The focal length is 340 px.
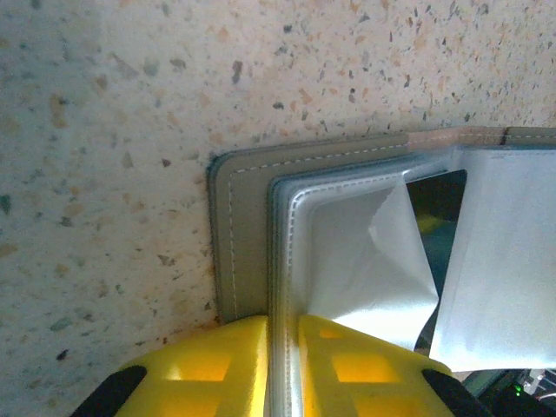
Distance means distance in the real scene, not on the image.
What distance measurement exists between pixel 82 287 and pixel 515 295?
14.1 cm

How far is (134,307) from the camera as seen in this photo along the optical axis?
7.1cm

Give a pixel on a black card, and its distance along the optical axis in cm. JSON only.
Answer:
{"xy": [440, 204], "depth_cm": 10.0}

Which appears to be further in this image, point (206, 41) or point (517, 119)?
point (517, 119)

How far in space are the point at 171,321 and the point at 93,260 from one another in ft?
0.081

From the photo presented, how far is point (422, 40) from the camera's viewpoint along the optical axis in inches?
3.93

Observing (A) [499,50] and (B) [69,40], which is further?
(A) [499,50]

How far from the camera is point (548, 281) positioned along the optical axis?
0.122 metres

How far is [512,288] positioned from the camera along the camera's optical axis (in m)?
0.123

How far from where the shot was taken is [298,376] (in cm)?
9.7

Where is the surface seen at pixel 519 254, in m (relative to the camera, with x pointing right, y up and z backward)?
(0.084, -0.016, -0.117)

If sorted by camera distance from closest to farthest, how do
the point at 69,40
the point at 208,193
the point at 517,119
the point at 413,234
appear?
the point at 69,40 → the point at 208,193 → the point at 413,234 → the point at 517,119

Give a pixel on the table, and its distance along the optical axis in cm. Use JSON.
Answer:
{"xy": [130, 131], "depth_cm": 5.9}

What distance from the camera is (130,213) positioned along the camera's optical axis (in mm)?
64

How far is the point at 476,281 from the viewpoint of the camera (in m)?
0.121

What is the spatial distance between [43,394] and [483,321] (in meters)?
0.141

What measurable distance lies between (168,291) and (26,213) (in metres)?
0.032

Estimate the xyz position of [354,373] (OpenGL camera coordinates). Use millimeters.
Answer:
(16, -34, -70)

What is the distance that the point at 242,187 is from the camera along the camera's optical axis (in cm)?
7.7

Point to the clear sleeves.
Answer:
(347, 252)
